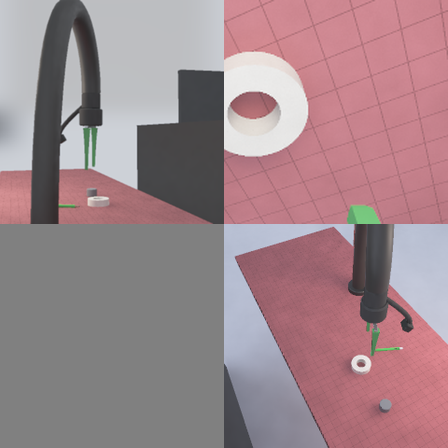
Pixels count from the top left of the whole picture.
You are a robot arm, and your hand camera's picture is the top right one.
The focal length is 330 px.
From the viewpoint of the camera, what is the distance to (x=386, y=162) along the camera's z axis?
0.863 ft

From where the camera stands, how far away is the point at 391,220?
301 millimetres

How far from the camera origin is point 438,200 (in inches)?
11.69

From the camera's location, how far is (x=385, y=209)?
0.956 feet

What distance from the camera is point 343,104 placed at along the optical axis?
22.7cm

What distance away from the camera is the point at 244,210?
0.261 metres
